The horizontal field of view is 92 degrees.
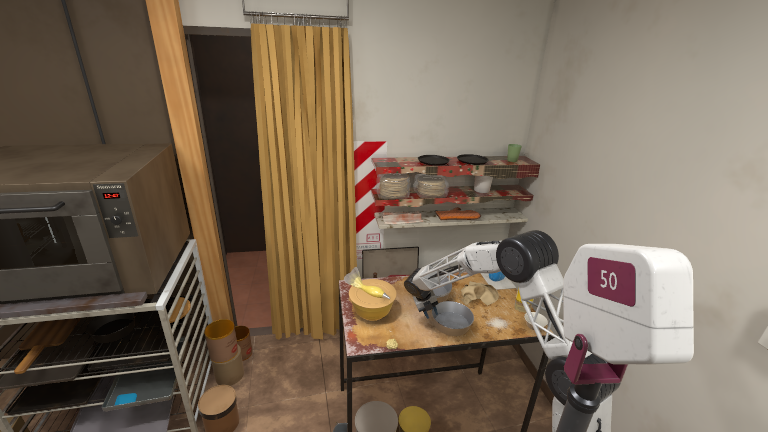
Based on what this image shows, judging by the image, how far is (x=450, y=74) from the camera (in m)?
2.239

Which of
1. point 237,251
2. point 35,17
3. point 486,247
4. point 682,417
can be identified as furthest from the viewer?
point 237,251

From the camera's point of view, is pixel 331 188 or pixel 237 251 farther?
pixel 237 251

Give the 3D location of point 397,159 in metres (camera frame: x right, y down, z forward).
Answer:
(0.085, -0.358, 2.353)

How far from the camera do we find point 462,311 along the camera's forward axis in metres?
1.808

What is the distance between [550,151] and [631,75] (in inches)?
25.62

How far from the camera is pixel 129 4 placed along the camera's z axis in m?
1.830

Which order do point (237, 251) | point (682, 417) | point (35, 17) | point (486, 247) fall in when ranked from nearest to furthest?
point (486, 247), point (682, 417), point (35, 17), point (237, 251)

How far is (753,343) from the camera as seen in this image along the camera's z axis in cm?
123.3

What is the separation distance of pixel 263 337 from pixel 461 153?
196.9 centimetres

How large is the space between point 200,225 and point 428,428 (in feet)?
5.723

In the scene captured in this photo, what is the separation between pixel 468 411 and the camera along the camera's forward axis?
7.497 ft

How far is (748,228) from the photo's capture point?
1.234 m

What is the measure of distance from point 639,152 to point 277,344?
2.517 metres

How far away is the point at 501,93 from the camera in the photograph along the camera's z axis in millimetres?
2342

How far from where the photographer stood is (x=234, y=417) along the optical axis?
2.100 metres

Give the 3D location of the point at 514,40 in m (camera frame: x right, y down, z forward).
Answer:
(0.779, -1.048, 2.220)

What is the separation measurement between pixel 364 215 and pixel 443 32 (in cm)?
121.9

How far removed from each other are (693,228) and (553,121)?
1.026 m

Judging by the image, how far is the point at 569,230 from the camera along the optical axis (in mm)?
2120

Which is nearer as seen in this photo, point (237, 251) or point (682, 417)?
point (682, 417)

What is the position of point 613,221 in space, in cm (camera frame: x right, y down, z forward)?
(111.1, 2.7, 180.0)

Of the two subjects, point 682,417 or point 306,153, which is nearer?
point 682,417
